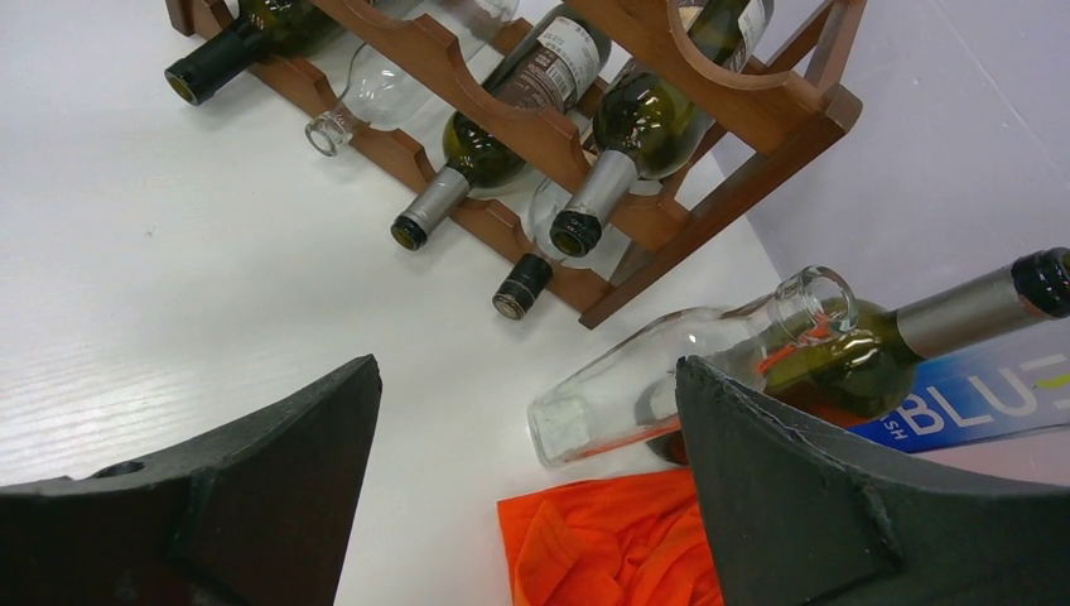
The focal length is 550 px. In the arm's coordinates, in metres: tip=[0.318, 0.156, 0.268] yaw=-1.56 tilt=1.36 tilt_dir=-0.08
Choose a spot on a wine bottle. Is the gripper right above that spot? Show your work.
Wine bottle: pixel (280, 28)
Spot straight below the gripper: (382, 485)
Error right in the image: about -0.125 m
Error up in the image: about 0.330 m
Image right, in the arm's axes = (cos(yaw), sin(yaw)) = (cos(-1.56), sin(-1.56)) = (0.011, -1.000)
Image up, in the arm's axes = (-sin(yaw), cos(yaw)) = (1.000, 0.011)
Move = error right * image right + error up * image up = -0.125 * (0.011, -1.000) + 0.330 * (1.000, 0.011) = (0.329, 0.129) m
Goal = tip + move = (0.318, 0.156) + (0.329, 0.129) = (0.647, 0.285) m
Length of the move = sqrt(0.329^2 + 0.129^2) = 0.353 m
Lined up (within 0.02 m)? 0.353 >= 0.02, so no
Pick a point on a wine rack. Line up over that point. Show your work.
Wine rack: pixel (789, 112)
Spot straight below the gripper: (382, 485)
Error right in the image: about 0.139 m
Error up in the image: about 0.150 m
Image right, in the arm's axes = (cos(yaw), sin(yaw)) = (cos(-1.56), sin(-1.56)) = (0.011, -1.000)
Image up, in the arm's axes = (-sin(yaw), cos(yaw)) = (1.000, 0.011)
Move = error right * image right + error up * image up = 0.139 * (0.011, -1.000) + 0.150 * (1.000, 0.011) = (0.152, -0.137) m
Goal = tip + move = (0.318, 0.156) + (0.152, -0.137) = (0.470, 0.019) m
Length of the move = sqrt(0.152^2 + (-0.137)^2) = 0.205 m
Lined up before the move (within 0.02 m)? 0.205 >= 0.02, so no
